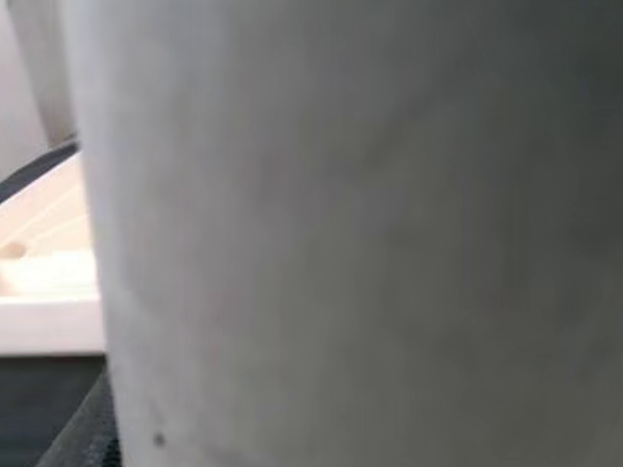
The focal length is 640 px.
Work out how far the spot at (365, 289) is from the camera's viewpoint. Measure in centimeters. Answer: About 5.1 cm
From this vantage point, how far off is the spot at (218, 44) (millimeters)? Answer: About 48 mm
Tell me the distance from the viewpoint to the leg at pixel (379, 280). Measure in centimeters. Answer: About 5.1 cm
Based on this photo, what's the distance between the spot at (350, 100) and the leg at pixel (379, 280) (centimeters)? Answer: About 1.4 cm
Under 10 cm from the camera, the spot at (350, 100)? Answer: Yes
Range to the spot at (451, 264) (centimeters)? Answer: About 5.0 cm
